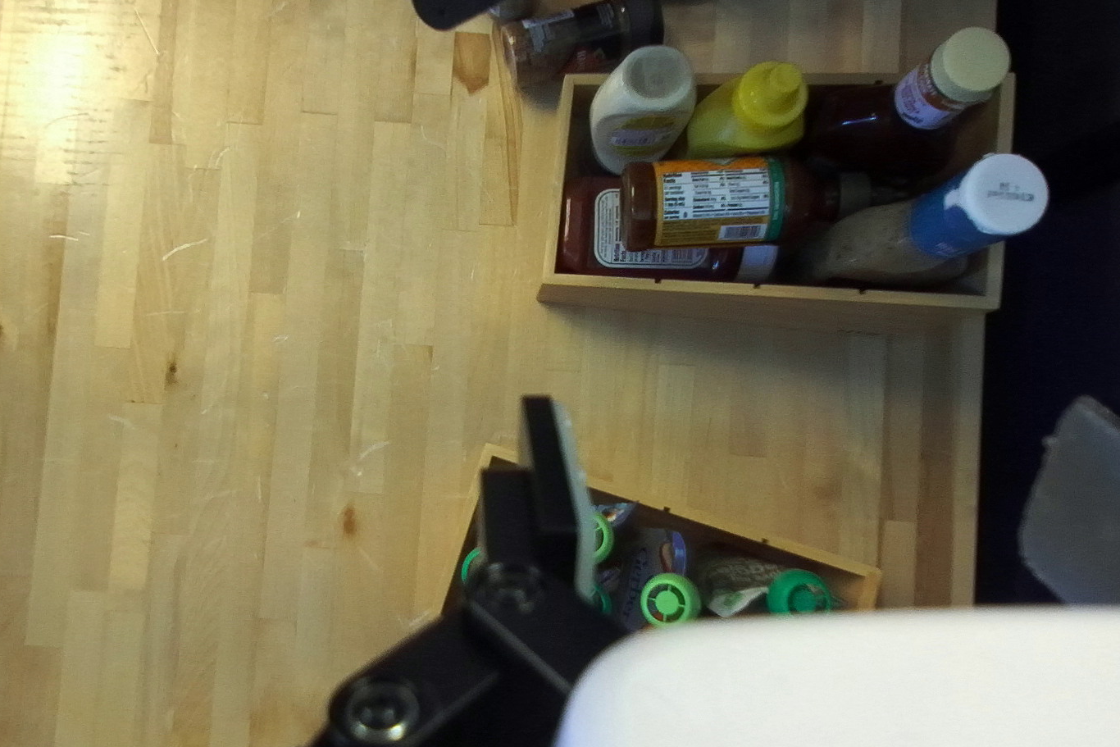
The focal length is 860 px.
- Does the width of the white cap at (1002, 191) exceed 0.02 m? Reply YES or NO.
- YES
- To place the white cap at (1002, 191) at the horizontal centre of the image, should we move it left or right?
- left
